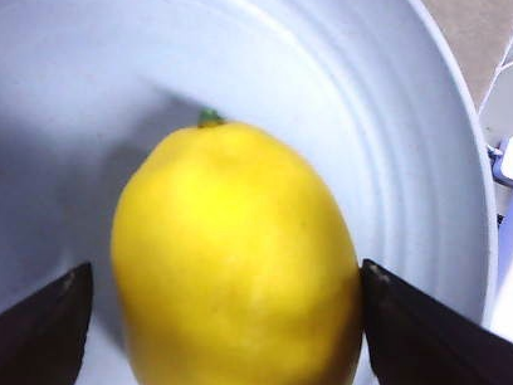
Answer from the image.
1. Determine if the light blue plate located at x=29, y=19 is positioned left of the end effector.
Yes
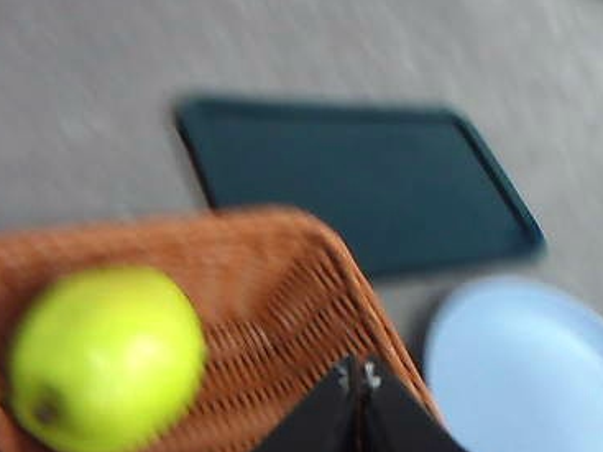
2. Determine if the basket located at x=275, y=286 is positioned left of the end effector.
Yes
